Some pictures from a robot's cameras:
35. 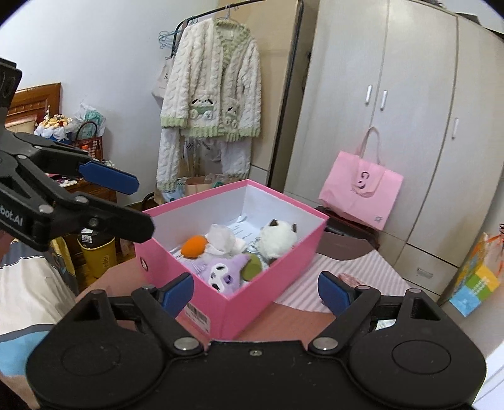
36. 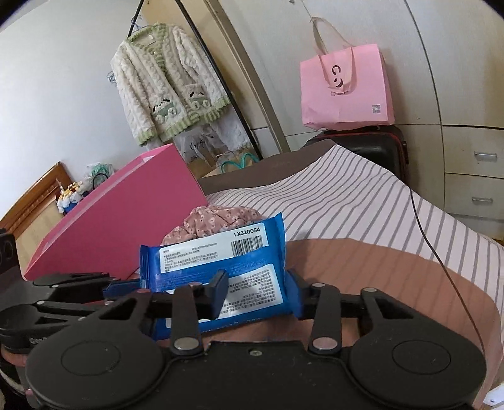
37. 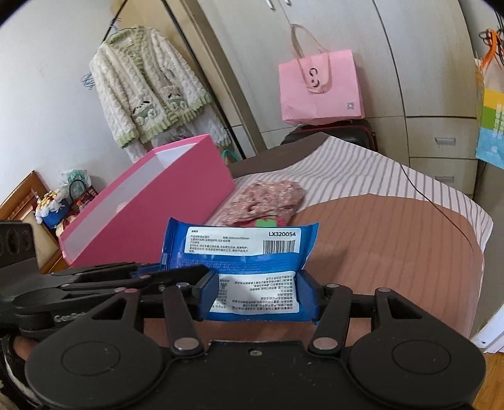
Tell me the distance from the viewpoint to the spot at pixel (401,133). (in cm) 77.4cm.
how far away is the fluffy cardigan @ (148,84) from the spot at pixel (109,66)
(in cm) 24.0cm.
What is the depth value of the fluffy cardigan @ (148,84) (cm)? 95.9cm.
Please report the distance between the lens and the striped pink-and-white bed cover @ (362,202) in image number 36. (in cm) 21.5cm.
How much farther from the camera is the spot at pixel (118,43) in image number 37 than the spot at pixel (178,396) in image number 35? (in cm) 75.3cm.
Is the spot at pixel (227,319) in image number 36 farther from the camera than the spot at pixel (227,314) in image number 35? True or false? False.
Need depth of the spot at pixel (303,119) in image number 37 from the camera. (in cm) 81.1cm.
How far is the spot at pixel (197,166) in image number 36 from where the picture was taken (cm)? 158.5cm.
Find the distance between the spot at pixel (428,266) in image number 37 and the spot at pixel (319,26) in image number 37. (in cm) 90.3cm.
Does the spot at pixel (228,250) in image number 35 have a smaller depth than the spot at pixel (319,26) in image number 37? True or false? True.
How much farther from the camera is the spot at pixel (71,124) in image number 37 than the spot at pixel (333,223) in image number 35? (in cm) 17.6cm.
